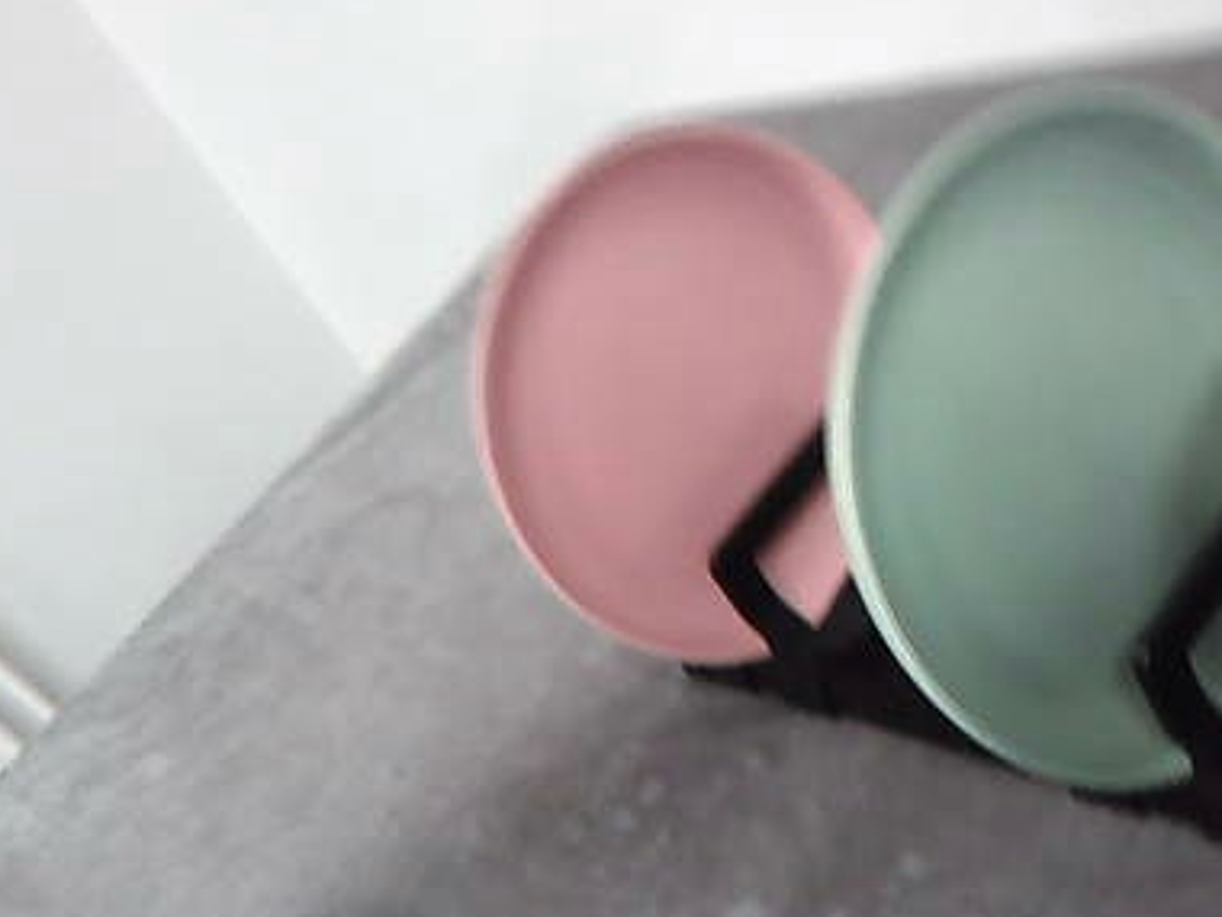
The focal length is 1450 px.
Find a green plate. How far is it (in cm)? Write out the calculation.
Location: (1053, 345)
Edges: (974, 736), (1117, 89)
Size in the image = √((1117 − 974)² + (736 − 89)²) = 663 px
Physical size ≈ 18.5 cm
Distance from the camera = focal length × physical size ÷ size in the image = 1450 × 18.5 ÷ 663 = 40.5 cm
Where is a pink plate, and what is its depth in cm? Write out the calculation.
Location: (660, 320)
Edges: (586, 613), (719, 126)
Size in the image = √((719 − 586)² + (613 − 126)²) = 505 px
Physical size ≈ 18.5 cm
Distance from the camera = focal length × physical size ÷ size in the image = 1450 × 18.5 ÷ 505 = 53.1 cm
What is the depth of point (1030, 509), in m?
0.420
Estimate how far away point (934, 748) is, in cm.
51.4
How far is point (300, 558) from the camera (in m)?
0.877
